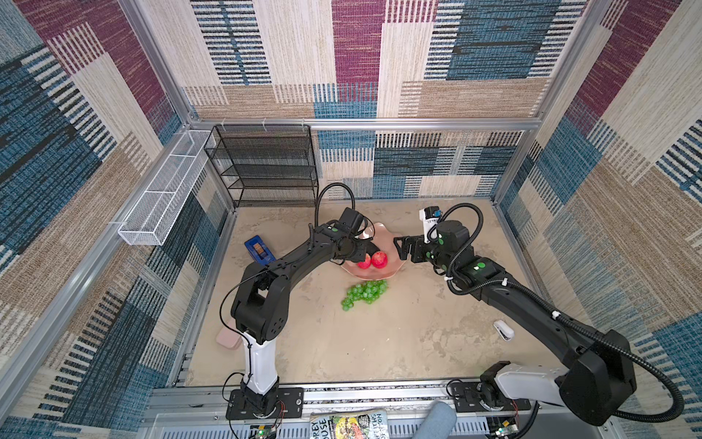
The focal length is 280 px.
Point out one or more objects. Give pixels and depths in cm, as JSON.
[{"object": "green grape bunch", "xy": [368, 291], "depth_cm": 90.0}, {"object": "grey padded cylinder", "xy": [440, 420], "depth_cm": 69.6}]
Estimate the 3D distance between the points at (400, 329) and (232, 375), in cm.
49.8
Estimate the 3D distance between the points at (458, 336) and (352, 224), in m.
0.49
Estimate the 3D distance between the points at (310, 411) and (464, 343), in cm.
48.5
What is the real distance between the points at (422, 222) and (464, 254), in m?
0.16
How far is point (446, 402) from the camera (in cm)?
74.1
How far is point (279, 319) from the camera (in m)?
0.53
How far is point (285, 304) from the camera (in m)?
0.52
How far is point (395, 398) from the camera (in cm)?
76.6
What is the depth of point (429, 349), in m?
0.84
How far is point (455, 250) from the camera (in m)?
0.60
